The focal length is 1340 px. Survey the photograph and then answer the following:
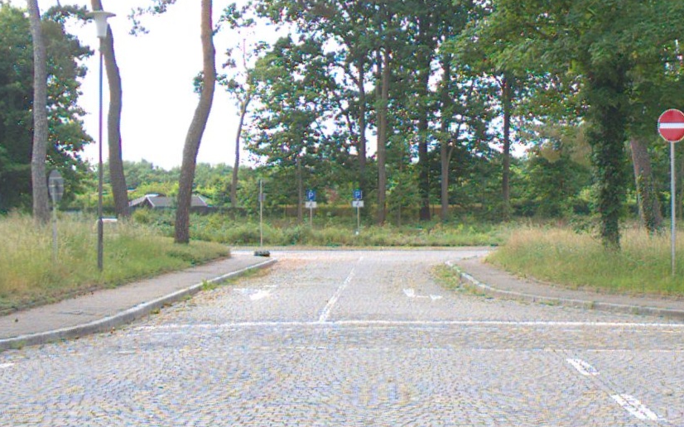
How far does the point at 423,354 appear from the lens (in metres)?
14.4

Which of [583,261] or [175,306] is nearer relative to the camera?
[175,306]

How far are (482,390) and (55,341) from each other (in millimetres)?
8088

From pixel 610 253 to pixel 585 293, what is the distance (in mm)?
2267

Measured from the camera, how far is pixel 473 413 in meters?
10.2

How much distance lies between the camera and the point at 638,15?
26731 millimetres

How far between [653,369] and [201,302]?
41.5 ft

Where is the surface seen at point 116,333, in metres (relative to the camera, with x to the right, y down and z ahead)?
(-3.11, 1.59, 18.80)

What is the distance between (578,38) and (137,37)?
25206 mm

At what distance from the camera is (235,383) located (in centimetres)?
1215

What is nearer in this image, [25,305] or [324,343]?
[324,343]

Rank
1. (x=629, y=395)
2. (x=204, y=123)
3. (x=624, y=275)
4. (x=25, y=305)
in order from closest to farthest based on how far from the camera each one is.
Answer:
(x=629, y=395) → (x=25, y=305) → (x=624, y=275) → (x=204, y=123)

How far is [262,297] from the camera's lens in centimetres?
2525

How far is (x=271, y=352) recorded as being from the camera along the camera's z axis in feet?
48.0

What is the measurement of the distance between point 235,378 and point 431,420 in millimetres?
2938

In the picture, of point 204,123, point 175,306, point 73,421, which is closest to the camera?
point 73,421

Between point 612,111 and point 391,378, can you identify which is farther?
point 612,111

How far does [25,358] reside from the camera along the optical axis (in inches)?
597

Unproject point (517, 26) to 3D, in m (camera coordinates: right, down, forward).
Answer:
(3.93, -4.01, 29.85)

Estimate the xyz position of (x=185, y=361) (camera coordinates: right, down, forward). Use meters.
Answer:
(-1.62, 1.46, 14.05)

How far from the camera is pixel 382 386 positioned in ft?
38.5

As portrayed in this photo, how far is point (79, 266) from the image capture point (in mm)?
28106

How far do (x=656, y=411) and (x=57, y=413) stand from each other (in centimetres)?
461
